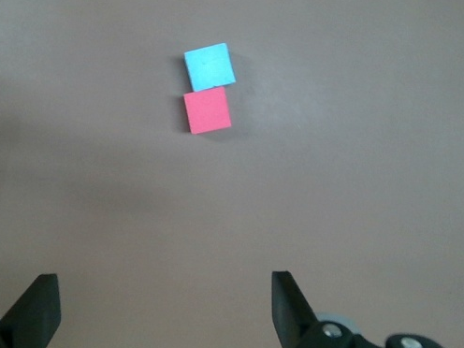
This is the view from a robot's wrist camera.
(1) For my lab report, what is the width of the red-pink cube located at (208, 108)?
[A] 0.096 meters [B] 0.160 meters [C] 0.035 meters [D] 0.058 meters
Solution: [D]
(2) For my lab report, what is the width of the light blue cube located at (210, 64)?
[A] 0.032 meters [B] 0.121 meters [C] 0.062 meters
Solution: [C]
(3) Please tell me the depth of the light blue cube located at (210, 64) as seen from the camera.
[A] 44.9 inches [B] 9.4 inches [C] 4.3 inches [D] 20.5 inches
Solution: [D]
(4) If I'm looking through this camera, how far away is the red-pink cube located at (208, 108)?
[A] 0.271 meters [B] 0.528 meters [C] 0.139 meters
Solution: [B]
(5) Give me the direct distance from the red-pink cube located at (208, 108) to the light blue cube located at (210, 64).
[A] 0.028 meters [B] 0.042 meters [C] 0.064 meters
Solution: [C]
